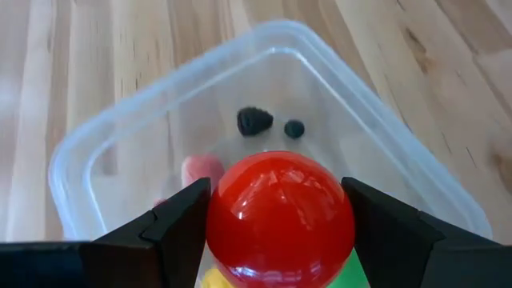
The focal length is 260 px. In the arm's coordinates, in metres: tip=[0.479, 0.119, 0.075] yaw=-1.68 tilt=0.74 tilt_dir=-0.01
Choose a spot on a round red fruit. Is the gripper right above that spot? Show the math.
Round red fruit: at (280, 220)
Spot straight below the gripper: (281, 191)
Offset right in the picture ≈ 0.000 m
Offset up in the picture ≈ -0.014 m
Picture right, in the arm's axes = (cos(yaw), sin(yaw)) = (cos(-1.68), sin(-1.68)) = (-0.109, -0.994)
Picture up, in the arm's axes = (-sin(yaw), cos(yaw)) = (0.994, -0.109)
Move = offset right * picture right + offset up * picture up = 0.000 * (-0.109, -0.994) + (-0.014) * (0.994, -0.109) = (-0.014, 0.002) m
Target = tip + move = (0.479, 0.119) + (-0.014, 0.002) = (0.465, 0.121) m
Distance to move = sqrt((-0.014)^2 + 0.002^2) = 0.014 m
Lined up (within 0.02 m)? 0.014 < 0.02, so yes
